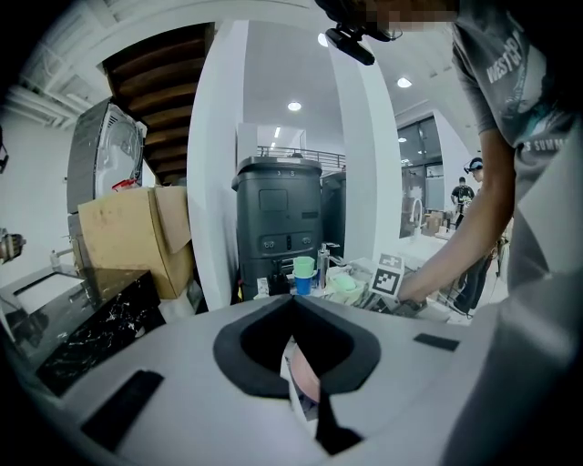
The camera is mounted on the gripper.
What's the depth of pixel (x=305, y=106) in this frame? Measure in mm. 3207mm
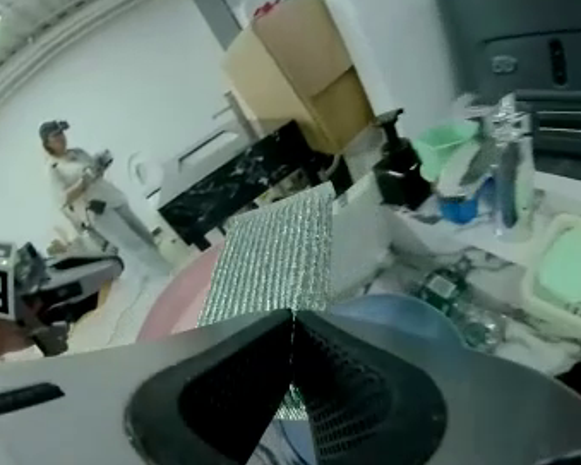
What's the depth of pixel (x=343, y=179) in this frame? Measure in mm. 1415mm
